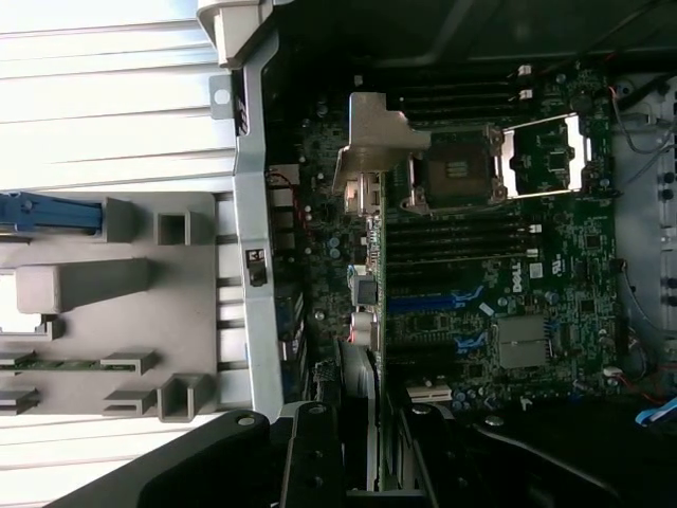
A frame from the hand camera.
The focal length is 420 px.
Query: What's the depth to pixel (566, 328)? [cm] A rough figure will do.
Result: About 38cm from the camera.
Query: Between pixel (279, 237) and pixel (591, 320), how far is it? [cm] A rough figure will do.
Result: That's roughly 29cm.
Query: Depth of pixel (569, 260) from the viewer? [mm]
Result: The depth is 375mm.
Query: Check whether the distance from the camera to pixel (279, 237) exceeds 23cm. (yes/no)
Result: Yes
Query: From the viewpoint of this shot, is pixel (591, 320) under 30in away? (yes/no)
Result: Yes
